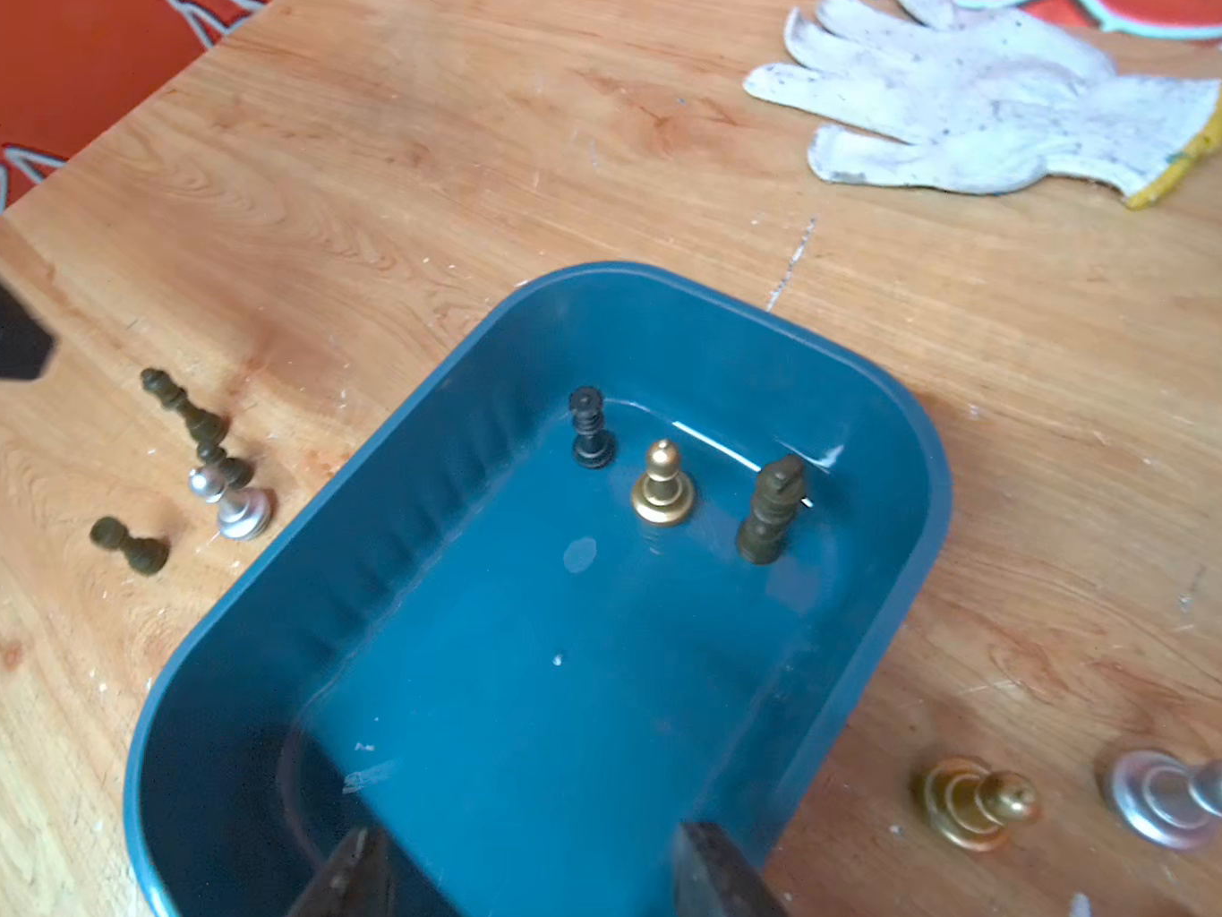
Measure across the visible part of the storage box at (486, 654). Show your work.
Physical size ≈ 17.0 cm
Endpoints: (282, 532), (782, 832)
Size in the image = √((782 - 282)² + (832 - 532)²) = 583 px
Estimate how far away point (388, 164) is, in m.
0.41
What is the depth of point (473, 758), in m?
0.22
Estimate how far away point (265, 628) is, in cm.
21.2
